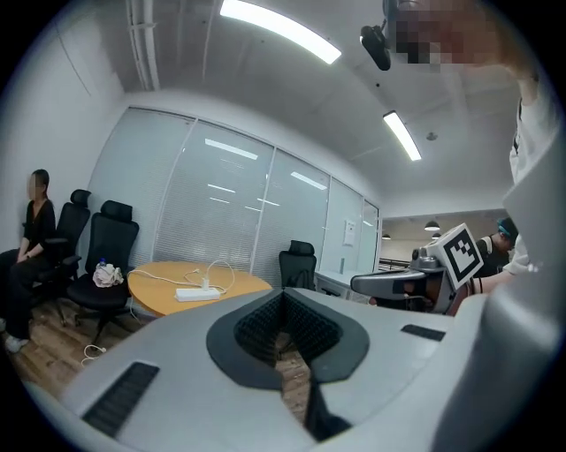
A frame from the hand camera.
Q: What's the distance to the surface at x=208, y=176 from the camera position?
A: 1281 mm.
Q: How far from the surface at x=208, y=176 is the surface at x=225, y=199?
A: Just about 319 mm.
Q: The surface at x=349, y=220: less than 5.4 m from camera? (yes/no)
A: Yes
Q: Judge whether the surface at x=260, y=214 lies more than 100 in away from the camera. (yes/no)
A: No
